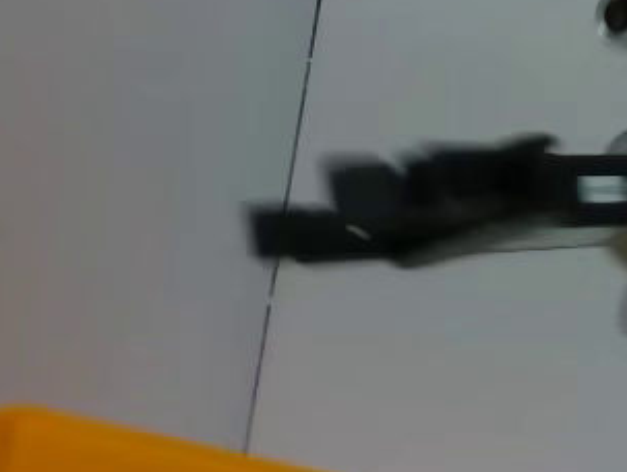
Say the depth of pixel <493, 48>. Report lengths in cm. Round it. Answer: 90
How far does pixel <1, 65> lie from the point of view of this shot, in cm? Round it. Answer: 65
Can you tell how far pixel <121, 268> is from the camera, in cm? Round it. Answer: 78
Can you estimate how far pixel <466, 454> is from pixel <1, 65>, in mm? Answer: 438
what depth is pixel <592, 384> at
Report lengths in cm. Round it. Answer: 87
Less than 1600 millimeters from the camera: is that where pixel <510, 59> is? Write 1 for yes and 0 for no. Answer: 1
